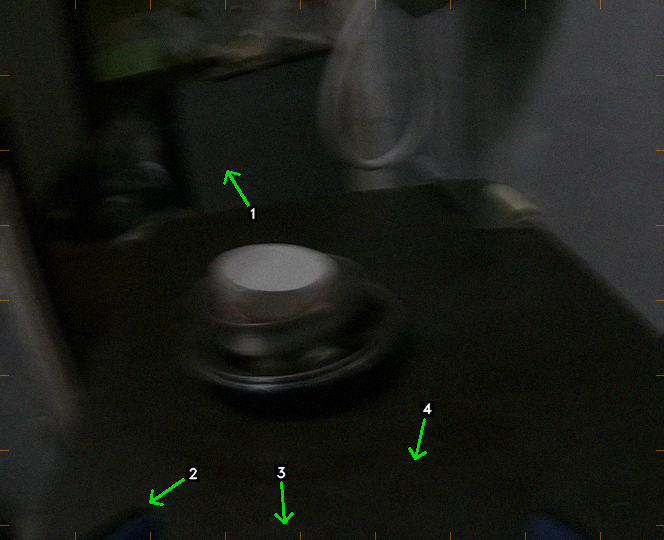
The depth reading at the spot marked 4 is 33.6 centimeters.
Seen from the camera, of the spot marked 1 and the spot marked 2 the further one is the spot marked 1.
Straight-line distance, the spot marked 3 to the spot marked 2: 9.0 centimeters.
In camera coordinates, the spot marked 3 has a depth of 30.0 centimeters.
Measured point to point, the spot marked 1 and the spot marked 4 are 118.1 centimeters apart.
